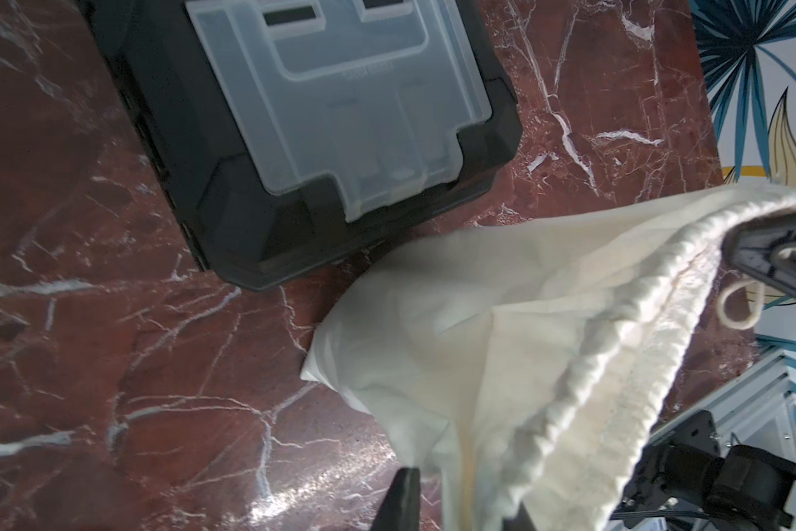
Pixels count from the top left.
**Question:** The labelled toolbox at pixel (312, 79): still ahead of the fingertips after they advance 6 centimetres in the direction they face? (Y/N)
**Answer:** Y

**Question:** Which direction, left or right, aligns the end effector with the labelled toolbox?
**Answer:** left

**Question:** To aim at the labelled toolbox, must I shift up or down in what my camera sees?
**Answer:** up

